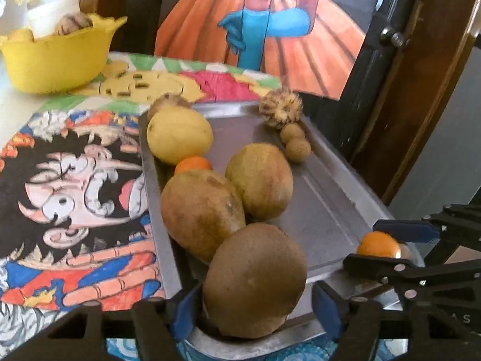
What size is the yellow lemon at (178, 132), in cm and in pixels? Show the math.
Physical size ≈ 5.8 cm
Edge pixels: (147, 143), (209, 122)
Size in the image = sqrt((209 - 147)^2 + (143 - 122)^2) = 65 px
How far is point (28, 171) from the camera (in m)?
0.211
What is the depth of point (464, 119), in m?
0.547
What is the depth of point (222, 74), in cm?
49.2
